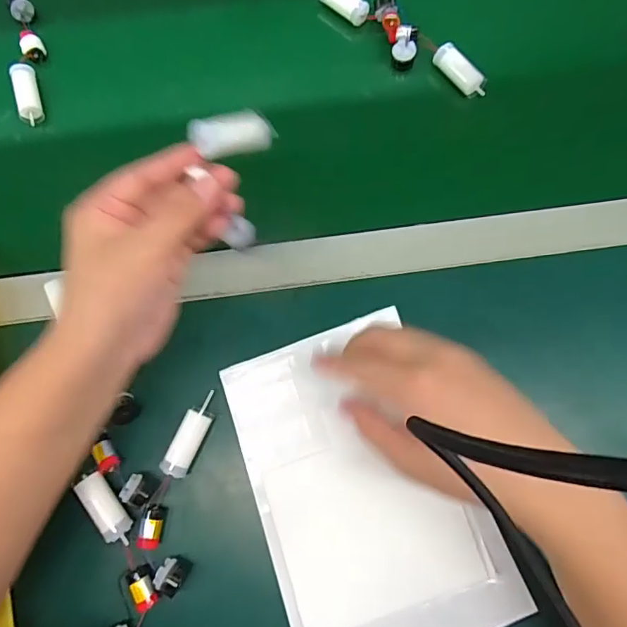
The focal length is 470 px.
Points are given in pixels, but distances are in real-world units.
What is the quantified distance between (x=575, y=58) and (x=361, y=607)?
560 mm

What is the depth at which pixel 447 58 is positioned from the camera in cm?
43.8

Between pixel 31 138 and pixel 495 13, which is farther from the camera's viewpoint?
pixel 495 13

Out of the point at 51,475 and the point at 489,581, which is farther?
the point at 489,581

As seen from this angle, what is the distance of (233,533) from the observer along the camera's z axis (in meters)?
0.36

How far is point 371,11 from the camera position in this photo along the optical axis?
460 millimetres

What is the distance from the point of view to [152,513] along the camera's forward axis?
1.148 ft

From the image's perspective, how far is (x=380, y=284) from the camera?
44.8 centimetres

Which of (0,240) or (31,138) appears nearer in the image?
(31,138)

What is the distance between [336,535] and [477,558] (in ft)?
0.34

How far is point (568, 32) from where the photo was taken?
1.659 ft

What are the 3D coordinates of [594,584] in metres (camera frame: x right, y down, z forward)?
(0.149, 0.144, 0.260)

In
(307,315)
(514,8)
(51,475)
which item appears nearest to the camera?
(51,475)

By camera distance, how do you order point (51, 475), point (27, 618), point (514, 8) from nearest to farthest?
point (51, 475) → point (27, 618) → point (514, 8)

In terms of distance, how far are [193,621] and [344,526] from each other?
0.418 feet

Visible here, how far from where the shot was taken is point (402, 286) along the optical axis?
0.45 m

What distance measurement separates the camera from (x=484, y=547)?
35.2cm

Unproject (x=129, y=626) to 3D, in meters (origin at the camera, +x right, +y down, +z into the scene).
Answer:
(-0.130, 0.221, 0.338)

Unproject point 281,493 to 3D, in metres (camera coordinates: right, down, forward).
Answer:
(-0.025, 0.136, 0.363)

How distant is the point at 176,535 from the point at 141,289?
0.634 ft

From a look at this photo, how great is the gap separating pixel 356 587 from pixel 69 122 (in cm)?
48.6

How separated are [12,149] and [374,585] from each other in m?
0.50

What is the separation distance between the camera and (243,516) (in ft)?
1.18
